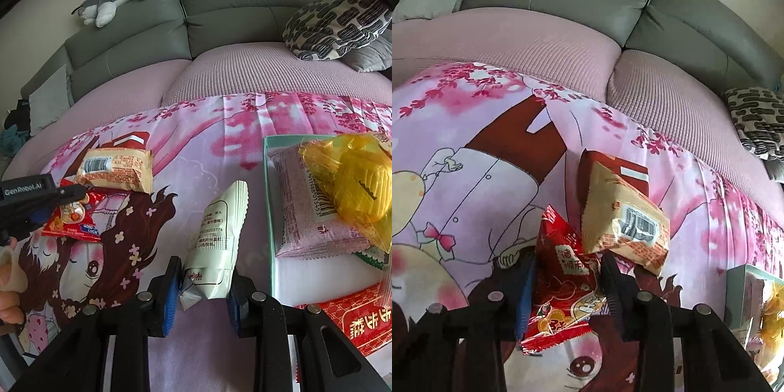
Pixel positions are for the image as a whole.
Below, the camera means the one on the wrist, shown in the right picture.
From the camera, how far is the red box at (629,171) in millimeters? Roughly is fine.
~184 mm.

How far do you reckon pixel (514,325) is from the red box at (629,171) in millimeters? Roughly is fine.
~156 mm.

How far is pixel (423,62) away from the red packet at (562,296) in millimeters? Roughly is fine.
~492 mm.

what depth is the red packet at (562,296) at
Measure in millimeters. Roughly is fine.
~99 mm.

Could you work out the distance between pixel (535,162) and pixel (503,211) in millimeters? Roughly is fine.
~54 mm.

How far is pixel (535,162) beyond pixel (503,211) as seen from the camera in millimeters? Roughly is fine.
~31 mm.

Which is at a greater distance from the camera, pixel (714,162) or pixel (624,47)?
Pixel (624,47).

